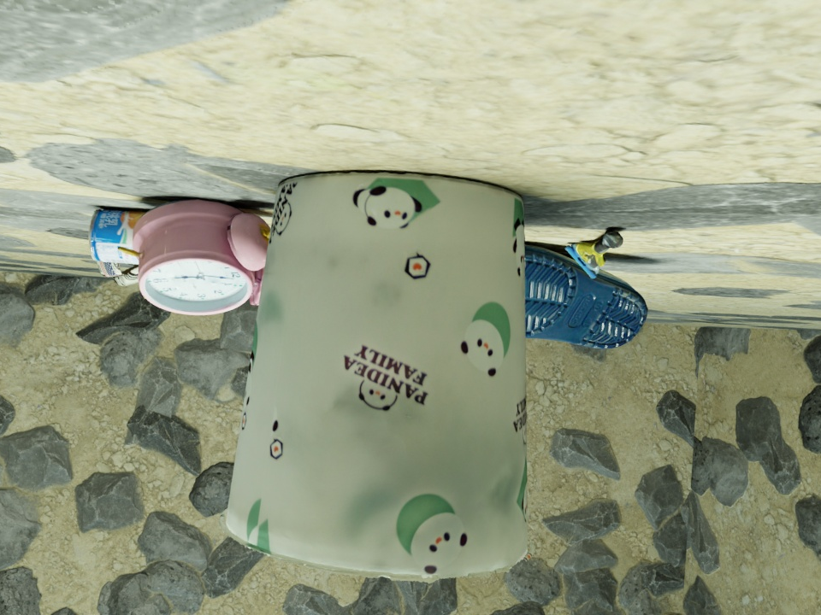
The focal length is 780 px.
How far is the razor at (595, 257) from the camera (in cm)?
73.2
